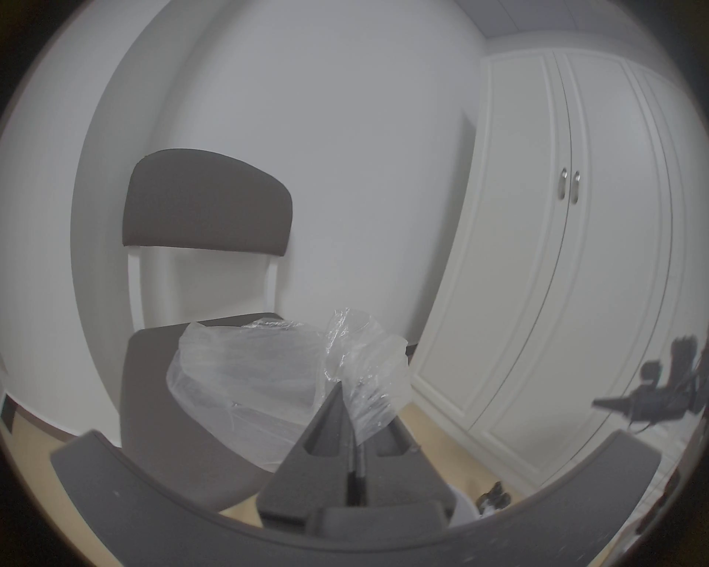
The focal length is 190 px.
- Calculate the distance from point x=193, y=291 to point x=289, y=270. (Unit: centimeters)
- 31.5 cm
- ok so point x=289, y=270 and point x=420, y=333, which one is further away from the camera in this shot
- Point x=420, y=333
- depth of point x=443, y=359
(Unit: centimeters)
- 73.3 cm
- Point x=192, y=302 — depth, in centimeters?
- 47.6 cm
